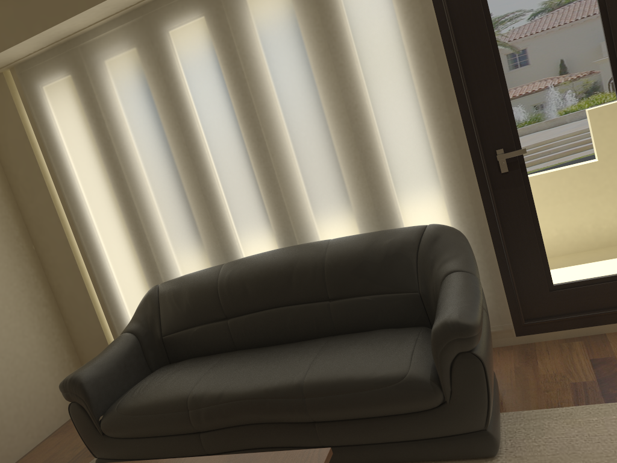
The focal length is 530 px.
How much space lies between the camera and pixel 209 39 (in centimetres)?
325

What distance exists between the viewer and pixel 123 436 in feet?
9.51

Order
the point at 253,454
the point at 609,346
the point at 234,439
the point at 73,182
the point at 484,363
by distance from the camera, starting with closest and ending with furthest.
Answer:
the point at 253,454, the point at 484,363, the point at 234,439, the point at 609,346, the point at 73,182

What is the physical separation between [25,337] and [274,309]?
209cm

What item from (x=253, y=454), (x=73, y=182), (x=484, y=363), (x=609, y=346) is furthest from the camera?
(x=73, y=182)

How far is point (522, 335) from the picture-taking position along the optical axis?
313 cm

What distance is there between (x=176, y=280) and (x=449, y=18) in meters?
2.26

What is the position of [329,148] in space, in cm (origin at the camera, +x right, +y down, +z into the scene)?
(12, -49, 319)

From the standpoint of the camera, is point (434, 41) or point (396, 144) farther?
point (396, 144)

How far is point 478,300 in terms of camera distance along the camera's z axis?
2.36 meters

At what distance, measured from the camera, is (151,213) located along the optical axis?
3.72m

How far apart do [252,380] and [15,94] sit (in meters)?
2.83

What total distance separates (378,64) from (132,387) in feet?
7.58

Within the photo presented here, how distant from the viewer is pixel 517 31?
2781mm

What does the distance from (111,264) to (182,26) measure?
1780mm

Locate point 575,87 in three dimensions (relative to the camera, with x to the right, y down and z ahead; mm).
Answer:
(1383, -747, 2765)

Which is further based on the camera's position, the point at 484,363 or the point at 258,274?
the point at 258,274

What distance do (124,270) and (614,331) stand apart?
10.5ft

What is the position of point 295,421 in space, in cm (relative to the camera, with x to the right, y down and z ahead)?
(-6, 90, 252)

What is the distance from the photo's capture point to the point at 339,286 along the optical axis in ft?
9.62

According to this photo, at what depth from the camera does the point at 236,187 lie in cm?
346

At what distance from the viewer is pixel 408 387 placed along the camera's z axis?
7.47ft

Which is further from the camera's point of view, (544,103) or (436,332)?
(544,103)
